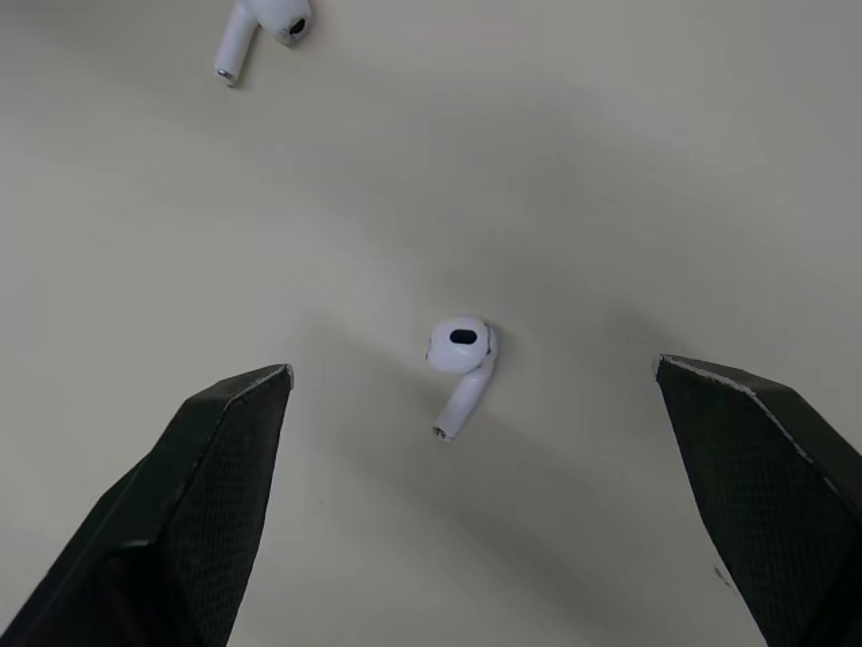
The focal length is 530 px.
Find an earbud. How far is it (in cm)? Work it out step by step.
Location: (462, 347)
Opposite edges: (443, 438), (470, 317)
Size in the image = sqrt((470 - 443)**2 + (438 - 317)**2) = 124 px
Real size ~ 3.2 cm
Depth = focal length * real size / size in the image = 530 * 3.2 / 124 = 13.7 cm
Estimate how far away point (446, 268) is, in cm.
13.9
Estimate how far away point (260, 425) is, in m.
0.09
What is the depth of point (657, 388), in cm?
13.2
